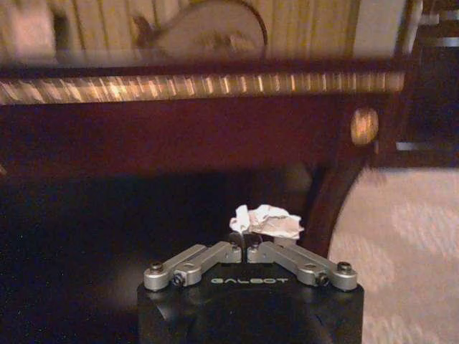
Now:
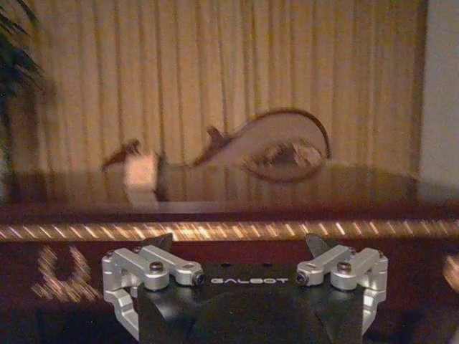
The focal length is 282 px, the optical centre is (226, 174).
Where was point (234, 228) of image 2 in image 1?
[147, 82]
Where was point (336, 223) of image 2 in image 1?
[256, 77]
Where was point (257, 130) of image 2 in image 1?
[191, 19]
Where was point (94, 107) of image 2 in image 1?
out of view
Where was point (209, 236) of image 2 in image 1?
[119, 93]
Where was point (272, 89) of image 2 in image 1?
out of view
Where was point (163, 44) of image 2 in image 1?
out of view
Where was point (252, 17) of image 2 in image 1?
out of view
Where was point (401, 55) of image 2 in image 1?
out of view
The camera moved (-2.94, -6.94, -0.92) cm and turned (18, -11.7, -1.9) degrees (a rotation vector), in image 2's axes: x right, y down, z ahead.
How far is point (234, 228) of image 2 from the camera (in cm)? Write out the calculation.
Match in image 1: (147, 82)
Lens distortion: small
Corrected for the turn = (147, 82) rotated by (-18, 11.7, 1.9) degrees = (211, 174)
Shift in y = 174 - 228 = -54 px
Pixels from centre = 174 - 174 = 0 px
Depth = (focal length * move down - pixels from centre * move ahead) / shift = (282 * (-6.94) - 0 * (-0.92)) / (-54) = (-1957.08 - 0) / (-54) = -1957.08 / (-54) = 36.2 cm
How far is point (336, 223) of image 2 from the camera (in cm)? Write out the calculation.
Match in image 1: (256, 77)
Lens distortion: small
Corrected for the turn = (256, 77) rotated by (-18, 11.7, 1.9) degrees = (315, 169)
Shift in y = 169 - 223 = -54 px
Pixels from centre = 169 - 174 = -5 px
Depth = (focal length * move down - pixels from centre * move ahead) / shift = (282 * (-6.94) - (-5) * (-0.92)) / (-54) = (-1957.08 - 4.6) / (-54) = -1961.68 / (-54) = 36.3 cm
